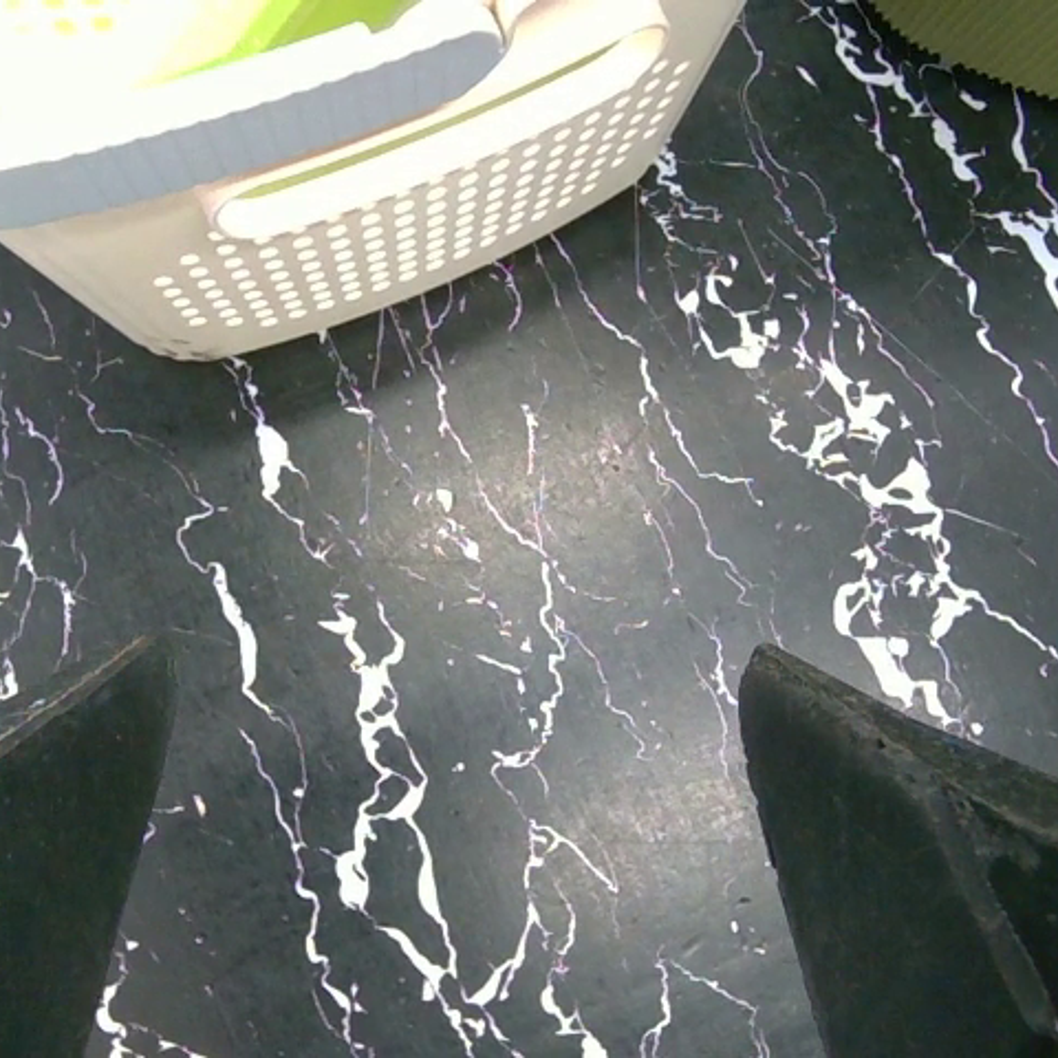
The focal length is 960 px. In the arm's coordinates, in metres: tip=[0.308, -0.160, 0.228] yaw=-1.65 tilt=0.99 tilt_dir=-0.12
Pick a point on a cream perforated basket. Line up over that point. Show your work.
Cream perforated basket: at (245, 199)
Going straight down, the gripper lands at: (439, 650)
Gap right in the image ≈ -0.048 m
Gap up in the image ≈ 0.109 m
Image right, in the arm's axes = (cos(yaw), sin(yaw)) = (cos(-1.65), sin(-1.65)) = (-0.079, -0.997)
Image up, in the arm's axes = (-sin(yaw), cos(yaw)) = (0.997, -0.079)
Move = gap right × image right + gap up × image up = -0.048 × (-0.079, -0.997) + 0.109 × (0.997, -0.079) = (0.112, 0.039) m
New position = tip + move = (0.308, -0.160) + (0.112, 0.039) = (0.420, -0.121) m
Length of the move = √(0.112² + 0.039²) = 0.119 m
Lined up before the move (within 0.02 m)? 0.119 ≥ 0.02, so no
